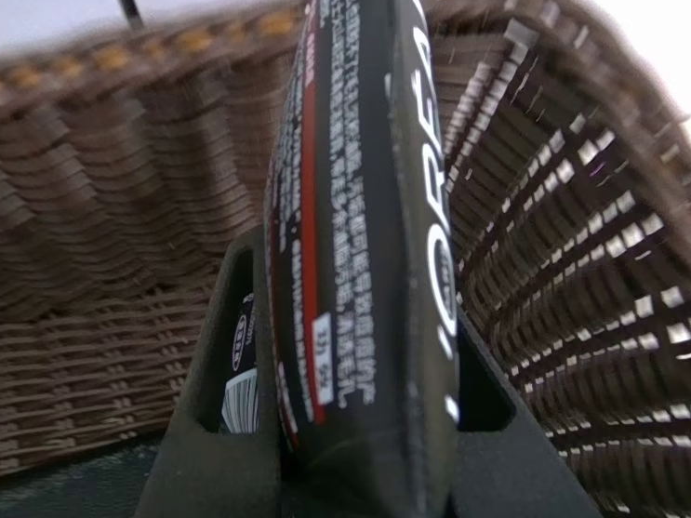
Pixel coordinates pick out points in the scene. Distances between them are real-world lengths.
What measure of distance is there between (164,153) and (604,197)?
11.3 centimetres

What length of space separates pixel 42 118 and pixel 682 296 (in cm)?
15.1

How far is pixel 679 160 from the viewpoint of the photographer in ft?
0.452

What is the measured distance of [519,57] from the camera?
15.9cm

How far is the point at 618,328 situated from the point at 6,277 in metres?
0.184

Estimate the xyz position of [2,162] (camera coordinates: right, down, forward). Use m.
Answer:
(-0.091, -0.026, 0.149)

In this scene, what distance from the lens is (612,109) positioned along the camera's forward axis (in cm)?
14.4

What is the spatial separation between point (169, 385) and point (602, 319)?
13.7cm

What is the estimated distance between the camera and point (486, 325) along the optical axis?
0.668ft

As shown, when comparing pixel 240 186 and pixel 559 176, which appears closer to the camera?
pixel 559 176

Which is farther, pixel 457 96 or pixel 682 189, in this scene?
pixel 457 96

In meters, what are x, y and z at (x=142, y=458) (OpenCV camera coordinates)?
(-0.057, 0.056, 0.163)

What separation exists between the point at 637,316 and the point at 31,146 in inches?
6.06

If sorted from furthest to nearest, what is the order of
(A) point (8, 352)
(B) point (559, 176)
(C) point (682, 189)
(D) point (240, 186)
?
(A) point (8, 352), (D) point (240, 186), (B) point (559, 176), (C) point (682, 189)

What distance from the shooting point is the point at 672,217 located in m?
0.135

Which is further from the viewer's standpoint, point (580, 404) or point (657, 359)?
point (580, 404)

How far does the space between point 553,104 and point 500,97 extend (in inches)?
0.62

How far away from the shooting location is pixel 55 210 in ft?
0.558

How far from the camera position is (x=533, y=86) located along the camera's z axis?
160 mm

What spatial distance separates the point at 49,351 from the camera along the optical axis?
206 millimetres

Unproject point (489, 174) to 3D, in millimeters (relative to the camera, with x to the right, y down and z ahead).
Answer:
(42, -25, 184)

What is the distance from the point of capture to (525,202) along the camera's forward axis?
17.5cm

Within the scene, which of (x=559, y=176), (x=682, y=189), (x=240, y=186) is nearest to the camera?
(x=682, y=189)
